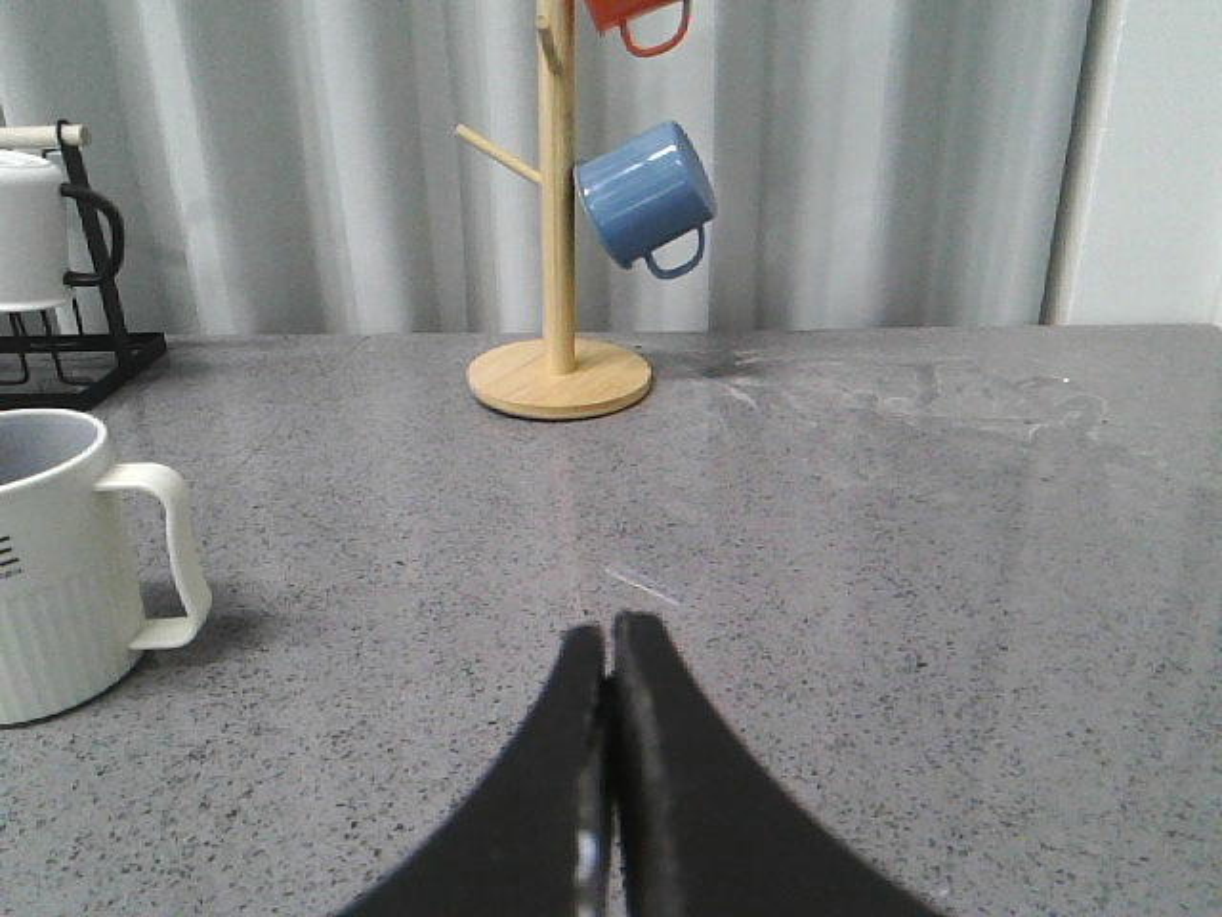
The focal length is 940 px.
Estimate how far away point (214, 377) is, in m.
0.684
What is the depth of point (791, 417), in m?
0.594
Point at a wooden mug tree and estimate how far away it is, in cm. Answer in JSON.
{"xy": [554, 377], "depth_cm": 63.4}
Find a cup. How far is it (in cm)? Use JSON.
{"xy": [73, 625], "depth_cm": 34.3}
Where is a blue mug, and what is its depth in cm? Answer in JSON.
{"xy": [646, 191], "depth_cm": 55.1}
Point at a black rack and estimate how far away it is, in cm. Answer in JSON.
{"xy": [73, 367], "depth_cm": 69.6}
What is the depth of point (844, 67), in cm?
70.6
